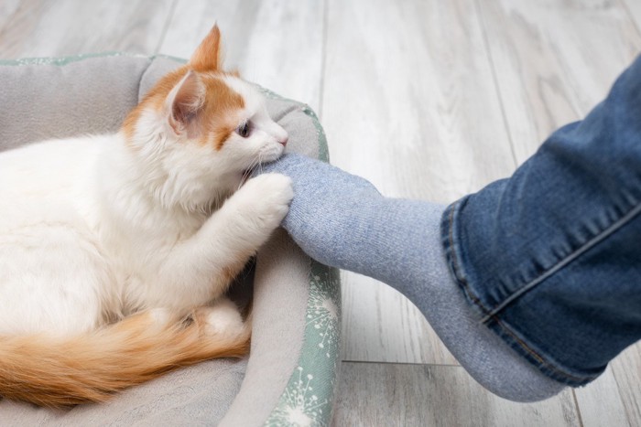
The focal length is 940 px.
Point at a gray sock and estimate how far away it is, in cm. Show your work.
Location: (401, 264)
Edges: (283, 157), (549, 396)
Span in the image = √((549 − 283)² + (396 − 157)²) = 358 px
Actual span ≈ 24.0 cm
Distance = focal length × actual span ÷ span in the image = 940 × 24.0 ÷ 358 = 63.0 cm
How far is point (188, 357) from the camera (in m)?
0.694
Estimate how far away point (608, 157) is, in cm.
53.5
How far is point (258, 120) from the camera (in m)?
0.686
